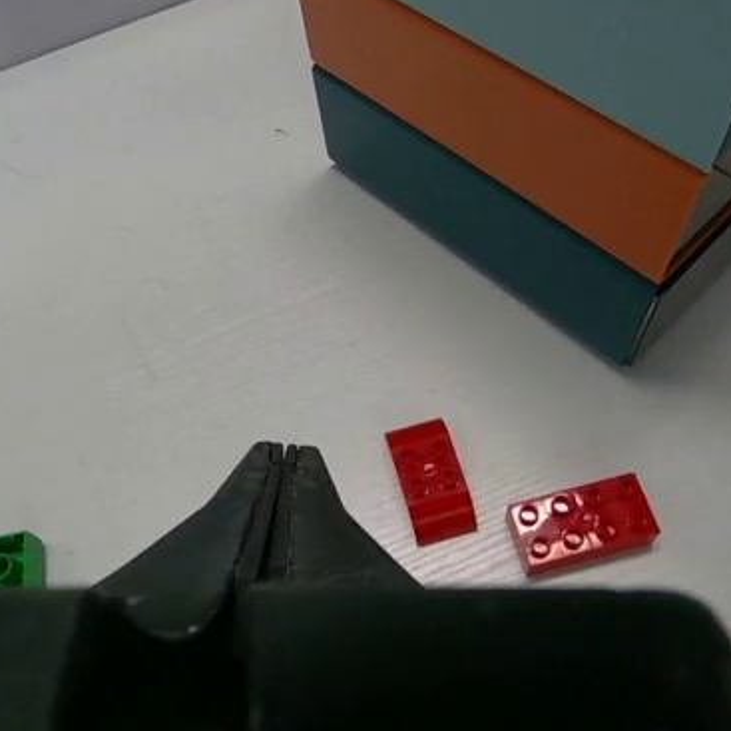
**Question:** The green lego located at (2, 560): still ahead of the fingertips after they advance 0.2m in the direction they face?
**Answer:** no

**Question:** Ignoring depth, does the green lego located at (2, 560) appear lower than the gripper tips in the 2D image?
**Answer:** Yes.

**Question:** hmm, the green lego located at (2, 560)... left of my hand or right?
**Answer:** The green lego located at (2, 560)? left.

